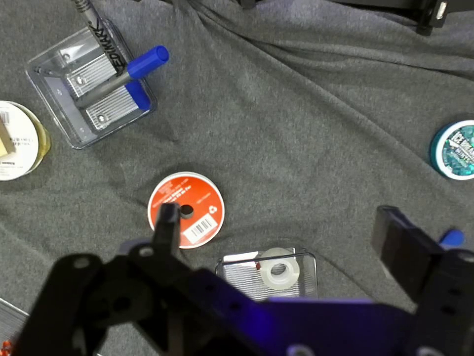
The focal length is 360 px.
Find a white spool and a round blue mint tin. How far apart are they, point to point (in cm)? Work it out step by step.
White spool: pixel (282, 281), depth ≈ 50.9 cm
Round blue mint tin: pixel (463, 145), depth ≈ 48.0 cm
Gap in the image plane ≈ 30.1 cm
Depth gap = 50.9 - 48.0 = 2.9 cm
Straight-line distance = √(gap in the image plane² + depth gap²) = √(30.1² + 2.9²) = 30.2 cm
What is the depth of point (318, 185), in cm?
50.6
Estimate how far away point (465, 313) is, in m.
0.084
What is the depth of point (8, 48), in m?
0.458
